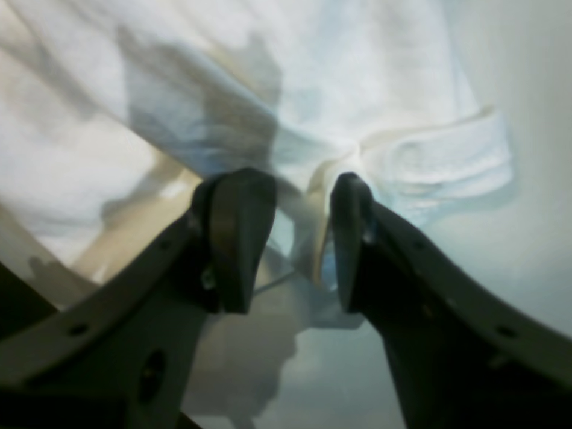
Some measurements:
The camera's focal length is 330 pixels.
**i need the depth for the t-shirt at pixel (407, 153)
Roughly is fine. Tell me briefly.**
4 inches, roughly.

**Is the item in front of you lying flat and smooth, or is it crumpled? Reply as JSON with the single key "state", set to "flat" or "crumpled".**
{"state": "crumpled"}

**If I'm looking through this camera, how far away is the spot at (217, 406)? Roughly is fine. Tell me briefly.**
7 inches, roughly.

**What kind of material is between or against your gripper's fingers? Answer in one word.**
Fabric

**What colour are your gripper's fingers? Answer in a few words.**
Black or dark grey

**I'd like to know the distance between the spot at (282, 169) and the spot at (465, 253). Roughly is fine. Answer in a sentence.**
I get 3 inches.

